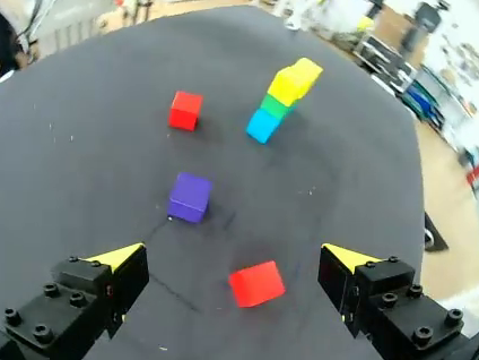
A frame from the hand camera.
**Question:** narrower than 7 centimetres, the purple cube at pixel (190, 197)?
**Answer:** yes

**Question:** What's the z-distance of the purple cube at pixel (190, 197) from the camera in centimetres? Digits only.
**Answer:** 19.0

